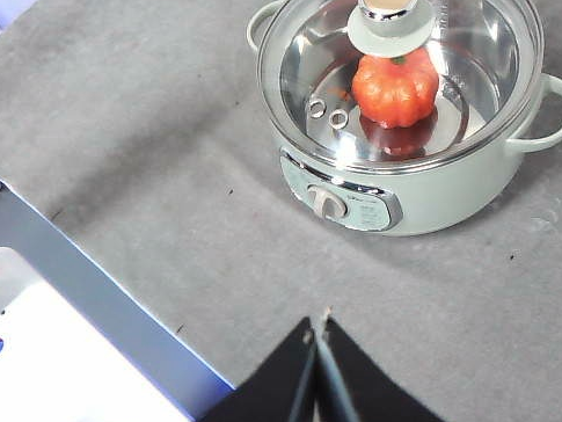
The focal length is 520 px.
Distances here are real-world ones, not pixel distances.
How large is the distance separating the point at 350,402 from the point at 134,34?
740 mm

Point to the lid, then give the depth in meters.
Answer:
(392, 12), 0.392 meters

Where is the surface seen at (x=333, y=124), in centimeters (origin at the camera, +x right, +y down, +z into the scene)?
(5.3, -8.8, 53.5)

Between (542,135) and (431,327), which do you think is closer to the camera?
(431,327)

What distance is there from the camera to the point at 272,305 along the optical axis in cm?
51.5

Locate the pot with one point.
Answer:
(447, 201)

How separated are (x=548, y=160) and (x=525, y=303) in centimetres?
15.3

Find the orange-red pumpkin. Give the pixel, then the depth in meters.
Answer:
[395, 88], 0.464 meters

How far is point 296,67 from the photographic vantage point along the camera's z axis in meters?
0.512

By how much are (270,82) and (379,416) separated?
419 millimetres

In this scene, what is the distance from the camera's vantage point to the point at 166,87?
0.682m

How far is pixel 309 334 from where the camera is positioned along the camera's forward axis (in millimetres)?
115

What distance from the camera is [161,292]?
1.802ft

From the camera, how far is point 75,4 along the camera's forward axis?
2.623 ft

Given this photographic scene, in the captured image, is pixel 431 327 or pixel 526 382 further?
pixel 431 327

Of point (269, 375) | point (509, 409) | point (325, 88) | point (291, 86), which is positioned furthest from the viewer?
point (325, 88)

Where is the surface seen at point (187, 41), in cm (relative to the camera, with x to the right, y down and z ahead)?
(-12.3, -22.4, 71.2)

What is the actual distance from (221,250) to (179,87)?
24.2cm

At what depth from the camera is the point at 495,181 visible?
17.48 inches

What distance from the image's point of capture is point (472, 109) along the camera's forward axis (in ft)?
1.702
